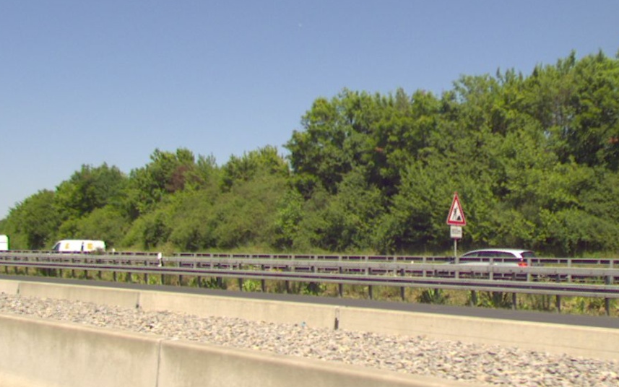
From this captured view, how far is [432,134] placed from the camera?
171 ft

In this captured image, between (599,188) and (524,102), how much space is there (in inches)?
383

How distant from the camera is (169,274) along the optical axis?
103 ft

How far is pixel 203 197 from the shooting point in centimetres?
7831

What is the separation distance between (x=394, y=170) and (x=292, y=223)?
9.56 m

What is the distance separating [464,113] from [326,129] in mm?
14673

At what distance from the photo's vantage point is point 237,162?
75.6 meters

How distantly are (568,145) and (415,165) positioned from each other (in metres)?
9.89

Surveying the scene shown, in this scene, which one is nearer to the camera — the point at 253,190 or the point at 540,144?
the point at 540,144

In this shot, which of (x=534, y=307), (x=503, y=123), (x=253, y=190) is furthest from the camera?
(x=253, y=190)

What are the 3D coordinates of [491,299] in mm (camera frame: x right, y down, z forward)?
(5264, 2993, 20436)

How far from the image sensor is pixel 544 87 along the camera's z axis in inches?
1819

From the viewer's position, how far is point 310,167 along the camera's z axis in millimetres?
61657

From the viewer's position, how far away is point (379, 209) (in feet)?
171

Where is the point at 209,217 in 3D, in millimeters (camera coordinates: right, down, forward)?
(-9466, 2266, 69068)

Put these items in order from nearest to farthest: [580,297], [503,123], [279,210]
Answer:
[580,297] → [503,123] → [279,210]

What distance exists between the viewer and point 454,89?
53.2m

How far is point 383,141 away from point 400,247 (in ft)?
25.1

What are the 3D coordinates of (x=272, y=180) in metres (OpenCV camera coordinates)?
(-3.67, -1.27, 73.61)

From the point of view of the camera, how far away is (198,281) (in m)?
32.8

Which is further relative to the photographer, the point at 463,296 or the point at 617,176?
the point at 617,176

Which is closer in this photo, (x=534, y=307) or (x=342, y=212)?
(x=534, y=307)

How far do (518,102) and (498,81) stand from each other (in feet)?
16.1
